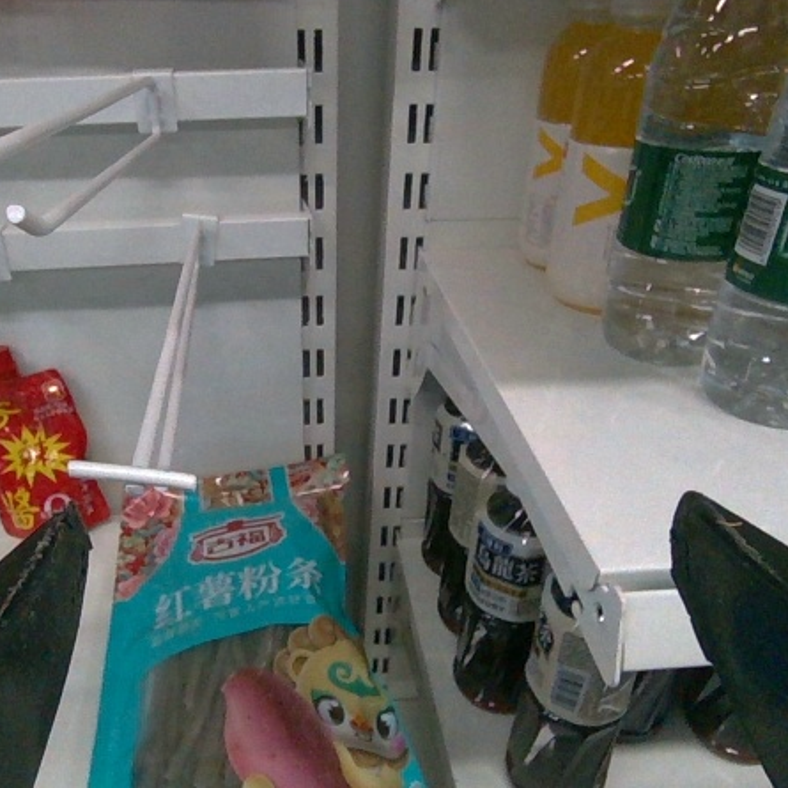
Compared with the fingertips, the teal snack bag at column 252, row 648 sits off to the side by 2 in left.
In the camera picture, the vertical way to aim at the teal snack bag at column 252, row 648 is down.
